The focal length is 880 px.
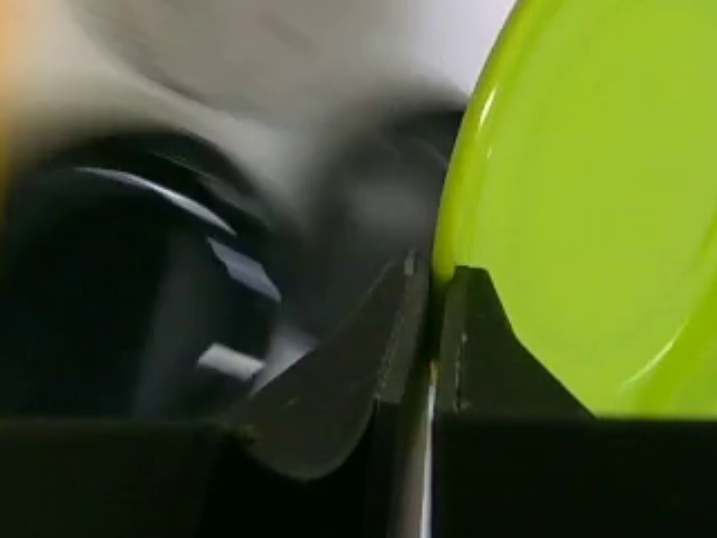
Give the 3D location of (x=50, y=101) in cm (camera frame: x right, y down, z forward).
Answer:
(-10.2, -5.7, 30.4)

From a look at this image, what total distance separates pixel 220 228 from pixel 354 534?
29.3 centimetres

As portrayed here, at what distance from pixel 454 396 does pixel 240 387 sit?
29.3 cm

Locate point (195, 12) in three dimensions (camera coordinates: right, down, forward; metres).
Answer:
(-0.061, -0.097, 0.332)

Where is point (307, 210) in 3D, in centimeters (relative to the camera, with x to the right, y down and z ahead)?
(-2.1, -2.6, 38.5)

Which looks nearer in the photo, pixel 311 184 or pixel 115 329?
pixel 115 329

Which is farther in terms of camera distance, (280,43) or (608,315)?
(280,43)

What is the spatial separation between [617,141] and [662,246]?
3.8cm

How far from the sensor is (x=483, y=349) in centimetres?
10.1

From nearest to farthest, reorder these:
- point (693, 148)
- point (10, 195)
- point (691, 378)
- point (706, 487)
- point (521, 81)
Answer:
point (706, 487) < point (521, 81) < point (693, 148) < point (691, 378) < point (10, 195)

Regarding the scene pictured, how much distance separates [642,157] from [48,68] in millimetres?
207

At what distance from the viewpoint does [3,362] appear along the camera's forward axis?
12.20 inches

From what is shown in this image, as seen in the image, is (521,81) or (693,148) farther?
(693,148)

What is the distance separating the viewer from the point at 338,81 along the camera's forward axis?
0.382m

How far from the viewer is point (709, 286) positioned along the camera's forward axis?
0.724ft

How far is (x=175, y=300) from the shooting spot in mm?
346

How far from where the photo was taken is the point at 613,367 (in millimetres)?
205

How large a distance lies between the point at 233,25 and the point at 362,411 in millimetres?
283

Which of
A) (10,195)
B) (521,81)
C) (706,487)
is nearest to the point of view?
(706,487)

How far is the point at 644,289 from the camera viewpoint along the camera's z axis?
202 mm

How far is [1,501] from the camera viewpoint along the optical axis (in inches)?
1.39

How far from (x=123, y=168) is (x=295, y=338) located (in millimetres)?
109

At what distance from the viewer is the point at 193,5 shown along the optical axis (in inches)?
13.00
